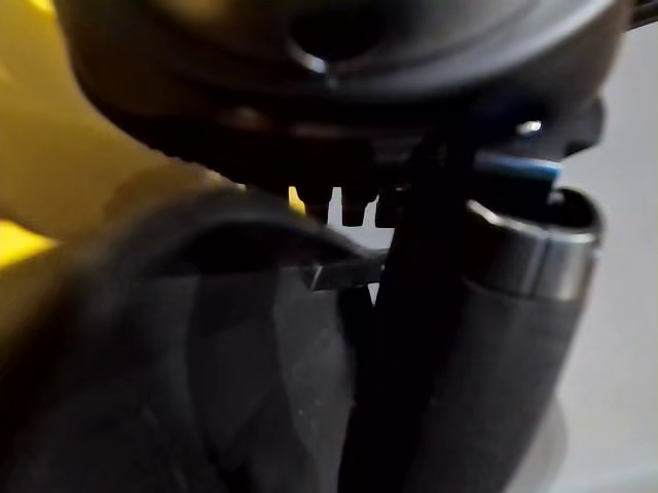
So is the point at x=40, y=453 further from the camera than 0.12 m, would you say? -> No
